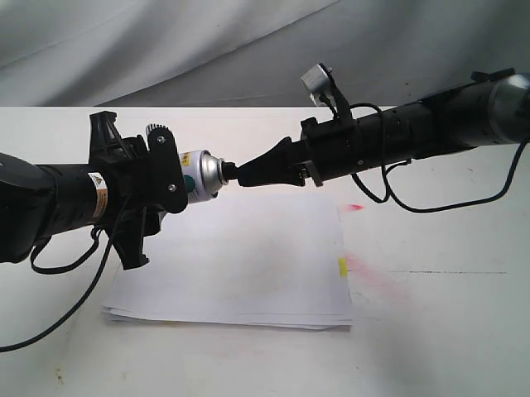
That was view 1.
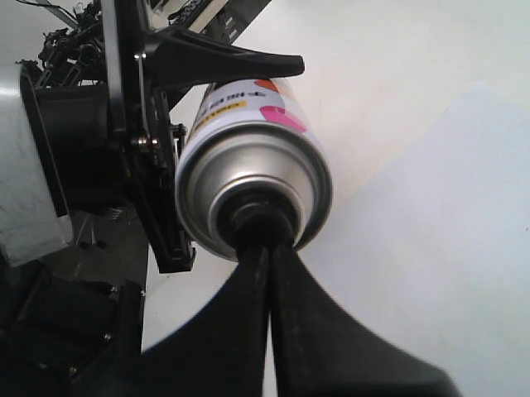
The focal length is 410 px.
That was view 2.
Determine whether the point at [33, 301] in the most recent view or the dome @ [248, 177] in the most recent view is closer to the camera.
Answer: dome @ [248, 177] in the most recent view
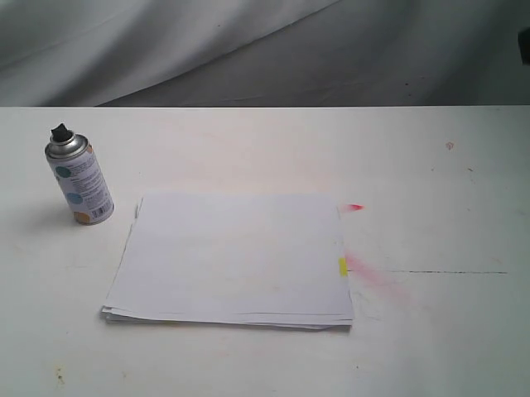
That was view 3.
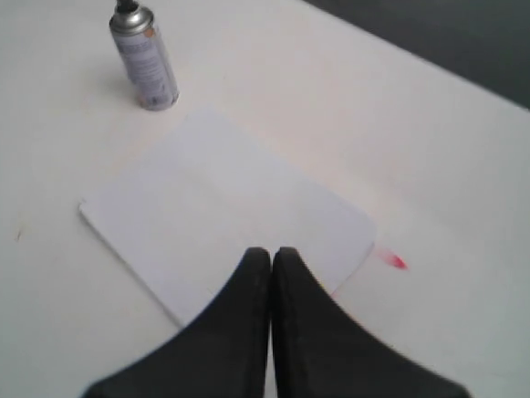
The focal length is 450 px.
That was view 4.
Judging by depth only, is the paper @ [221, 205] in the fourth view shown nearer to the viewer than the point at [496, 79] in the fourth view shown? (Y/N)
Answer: Y
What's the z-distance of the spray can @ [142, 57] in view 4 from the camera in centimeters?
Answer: 60.4
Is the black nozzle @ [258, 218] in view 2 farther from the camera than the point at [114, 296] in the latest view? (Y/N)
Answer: N
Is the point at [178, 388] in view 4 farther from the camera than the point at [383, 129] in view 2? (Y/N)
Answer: N
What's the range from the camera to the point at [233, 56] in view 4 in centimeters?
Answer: 72.6
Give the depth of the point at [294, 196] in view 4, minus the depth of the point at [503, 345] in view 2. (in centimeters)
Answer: 35.4
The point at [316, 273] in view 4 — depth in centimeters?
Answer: 50.9
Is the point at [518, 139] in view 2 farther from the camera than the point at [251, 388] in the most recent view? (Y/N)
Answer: Y
